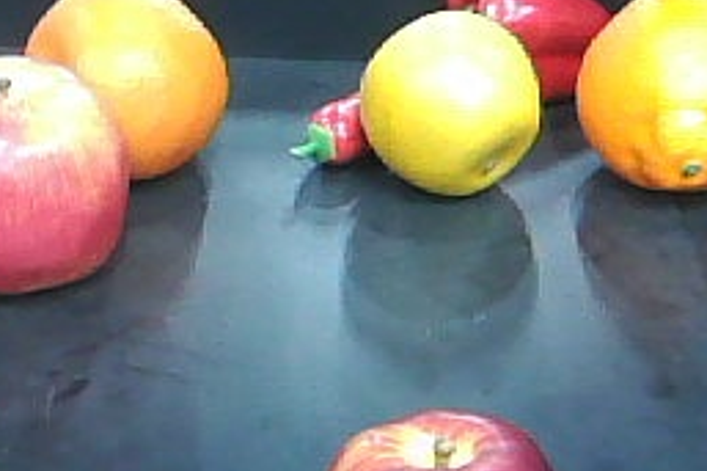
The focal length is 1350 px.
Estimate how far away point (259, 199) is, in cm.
66.7
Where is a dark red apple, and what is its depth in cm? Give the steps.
Location: (6, 150)
Edge pixels: (11, 56), (11, 293)
Span in pixels = 293 - 56 = 237 px
Real span: about 9.9 cm
Depth = focal length * real span / span in pixels = 1350 * 9.9 / 237 = 56.4 cm
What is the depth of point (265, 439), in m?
0.516
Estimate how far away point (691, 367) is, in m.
0.526
